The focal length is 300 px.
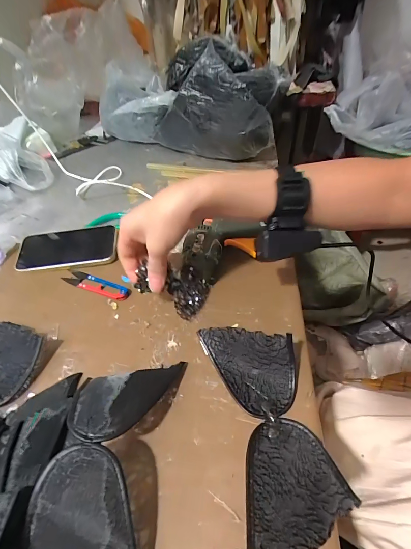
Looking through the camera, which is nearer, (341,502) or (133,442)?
(341,502)

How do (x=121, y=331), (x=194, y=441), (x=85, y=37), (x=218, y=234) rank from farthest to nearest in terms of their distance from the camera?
(x=85, y=37) > (x=218, y=234) > (x=121, y=331) > (x=194, y=441)

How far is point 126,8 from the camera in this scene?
100.4cm

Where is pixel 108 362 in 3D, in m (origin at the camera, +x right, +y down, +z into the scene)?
(-0.114, 0.103, 0.348)

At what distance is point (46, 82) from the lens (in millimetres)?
871

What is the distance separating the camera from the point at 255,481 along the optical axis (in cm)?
25.5

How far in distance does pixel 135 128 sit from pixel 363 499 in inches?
32.88

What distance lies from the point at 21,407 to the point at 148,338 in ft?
0.489

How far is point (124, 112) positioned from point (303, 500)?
2.593 ft

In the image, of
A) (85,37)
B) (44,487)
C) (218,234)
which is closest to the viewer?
(44,487)

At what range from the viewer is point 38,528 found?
0.222 metres

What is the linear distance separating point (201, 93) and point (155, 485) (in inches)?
27.89

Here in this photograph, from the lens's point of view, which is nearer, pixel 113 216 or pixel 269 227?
pixel 269 227

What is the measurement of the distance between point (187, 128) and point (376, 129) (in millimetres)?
564

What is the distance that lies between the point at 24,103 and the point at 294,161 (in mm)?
948

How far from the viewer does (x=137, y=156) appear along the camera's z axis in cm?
75.7

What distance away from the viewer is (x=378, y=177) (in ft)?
1.004

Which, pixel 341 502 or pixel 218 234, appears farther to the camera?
pixel 218 234

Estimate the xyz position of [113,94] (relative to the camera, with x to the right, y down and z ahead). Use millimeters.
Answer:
(-229, -449, 741)

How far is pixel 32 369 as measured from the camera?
341 mm

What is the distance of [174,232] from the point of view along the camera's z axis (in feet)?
0.997

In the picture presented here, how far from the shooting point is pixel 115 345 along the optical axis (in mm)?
366

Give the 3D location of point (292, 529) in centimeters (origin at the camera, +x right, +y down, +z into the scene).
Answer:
(6.7, 19.5, 22.8)
